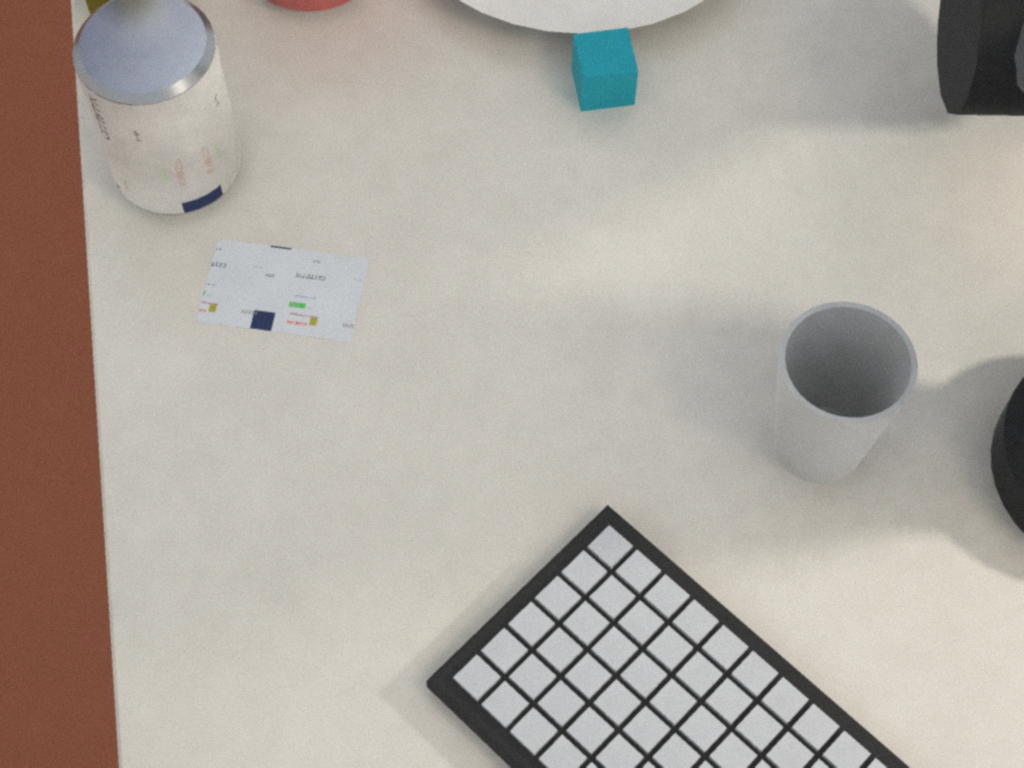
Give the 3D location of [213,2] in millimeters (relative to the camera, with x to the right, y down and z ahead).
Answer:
(-181, -232, 1051)

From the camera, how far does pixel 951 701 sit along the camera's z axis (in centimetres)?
84.8

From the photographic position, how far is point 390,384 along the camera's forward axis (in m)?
0.929

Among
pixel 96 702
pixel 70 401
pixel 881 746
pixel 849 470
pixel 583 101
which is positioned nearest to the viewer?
pixel 881 746

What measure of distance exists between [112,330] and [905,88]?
48.0cm

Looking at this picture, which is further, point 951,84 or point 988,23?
point 951,84

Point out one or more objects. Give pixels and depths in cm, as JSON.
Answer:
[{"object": "can", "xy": [159, 103], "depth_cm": 88.6}, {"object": "block", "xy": [604, 69], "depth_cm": 98.8}]

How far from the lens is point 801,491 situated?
901mm

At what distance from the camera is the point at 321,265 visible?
3.159 ft

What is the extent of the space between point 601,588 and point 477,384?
0.139 m

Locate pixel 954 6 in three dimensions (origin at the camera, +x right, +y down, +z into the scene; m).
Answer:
(0.236, -0.201, 0.922)

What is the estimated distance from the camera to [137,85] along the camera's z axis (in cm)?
88.5

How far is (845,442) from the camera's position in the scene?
84.3 centimetres

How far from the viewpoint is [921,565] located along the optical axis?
882mm

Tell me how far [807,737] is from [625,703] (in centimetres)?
8.8

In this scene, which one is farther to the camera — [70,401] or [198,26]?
[70,401]

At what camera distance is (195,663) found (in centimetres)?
85.6

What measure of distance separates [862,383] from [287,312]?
1.021 feet
